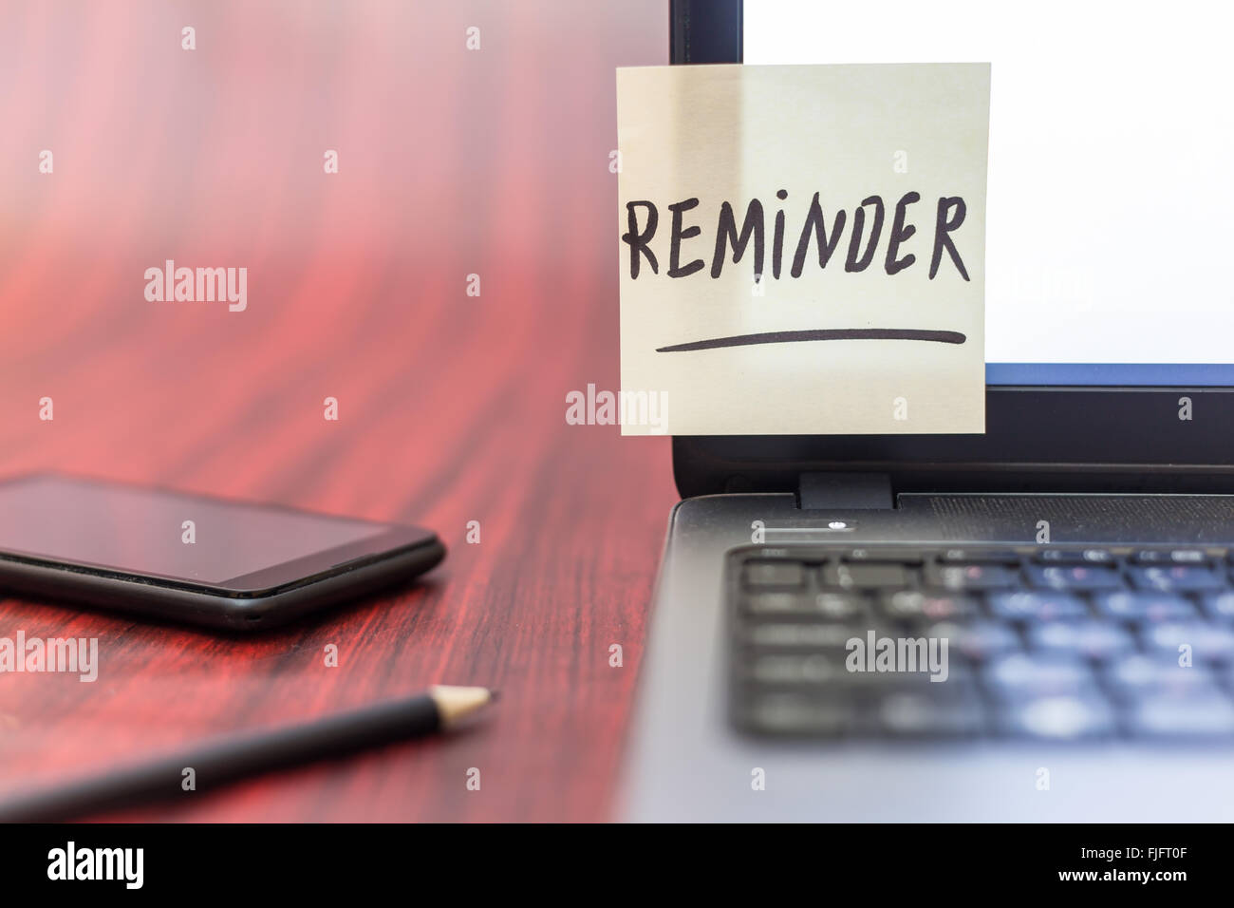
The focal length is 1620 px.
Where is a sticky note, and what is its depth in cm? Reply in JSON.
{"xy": [802, 249], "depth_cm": 34.4}
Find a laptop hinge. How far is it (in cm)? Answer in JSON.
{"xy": [844, 492], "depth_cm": 35.5}
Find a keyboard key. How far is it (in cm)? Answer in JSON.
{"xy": [809, 605], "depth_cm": 28.4}
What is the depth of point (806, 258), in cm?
34.4
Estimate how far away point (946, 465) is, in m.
0.358
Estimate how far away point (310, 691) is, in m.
0.301
